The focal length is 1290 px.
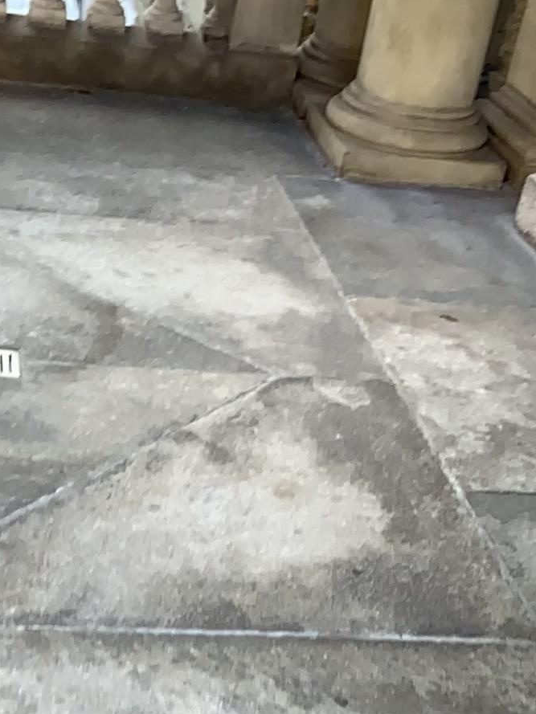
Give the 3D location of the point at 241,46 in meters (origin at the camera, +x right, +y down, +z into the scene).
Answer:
(-0.11, -1.18, 5.03)

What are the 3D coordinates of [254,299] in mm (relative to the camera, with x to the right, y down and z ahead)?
(-39, -152, 3460)

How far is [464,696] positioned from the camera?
6.89ft

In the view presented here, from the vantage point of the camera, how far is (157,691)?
1.99 metres

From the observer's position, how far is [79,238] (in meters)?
3.69

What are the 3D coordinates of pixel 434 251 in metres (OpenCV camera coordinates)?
(0.51, -0.32, 4.04)

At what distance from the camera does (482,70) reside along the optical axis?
15.7 feet

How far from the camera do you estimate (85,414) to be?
9.02 feet

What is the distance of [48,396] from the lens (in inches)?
110

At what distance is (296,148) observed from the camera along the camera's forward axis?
4761 mm

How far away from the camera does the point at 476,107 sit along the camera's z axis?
4.76 meters

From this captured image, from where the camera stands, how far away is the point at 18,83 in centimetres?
494
